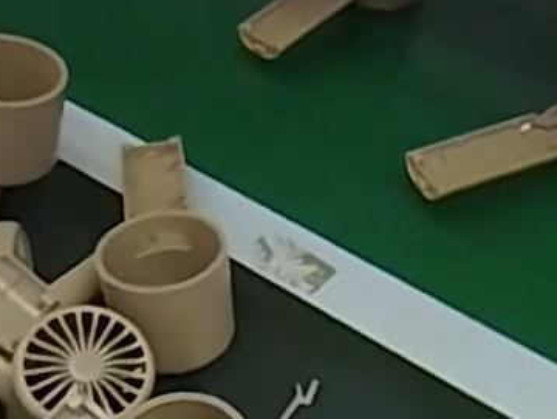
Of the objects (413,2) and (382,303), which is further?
(413,2)

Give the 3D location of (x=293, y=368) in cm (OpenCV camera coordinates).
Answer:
(0.7, 7.4, 44.4)

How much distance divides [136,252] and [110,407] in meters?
0.10

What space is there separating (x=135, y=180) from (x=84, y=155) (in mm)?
60

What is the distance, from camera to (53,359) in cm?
38.0

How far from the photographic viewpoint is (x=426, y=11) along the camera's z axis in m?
0.66

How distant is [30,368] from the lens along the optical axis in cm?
37.9

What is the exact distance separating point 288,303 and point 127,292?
94mm

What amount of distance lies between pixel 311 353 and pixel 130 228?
10.3cm

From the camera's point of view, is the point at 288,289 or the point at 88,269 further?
the point at 288,289

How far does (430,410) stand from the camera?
43.6 cm

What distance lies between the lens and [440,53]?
0.68 metres

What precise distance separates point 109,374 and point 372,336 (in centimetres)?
14.0

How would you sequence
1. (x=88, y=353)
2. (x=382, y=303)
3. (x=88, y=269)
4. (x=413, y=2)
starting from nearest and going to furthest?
(x=88, y=353)
(x=88, y=269)
(x=382, y=303)
(x=413, y=2)

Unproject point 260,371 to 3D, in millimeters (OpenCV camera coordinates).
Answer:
(-8, 74, 439)

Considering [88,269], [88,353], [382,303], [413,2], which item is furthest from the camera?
[413,2]

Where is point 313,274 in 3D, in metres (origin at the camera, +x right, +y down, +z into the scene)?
(0.018, 0.033, 0.491)

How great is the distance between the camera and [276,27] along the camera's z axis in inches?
23.42

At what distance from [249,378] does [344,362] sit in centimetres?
4.7

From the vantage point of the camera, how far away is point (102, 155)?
58.2 cm

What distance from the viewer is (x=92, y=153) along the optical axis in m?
0.57

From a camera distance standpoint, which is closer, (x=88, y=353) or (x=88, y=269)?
(x=88, y=353)

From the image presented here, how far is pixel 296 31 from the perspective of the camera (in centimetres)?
59.1
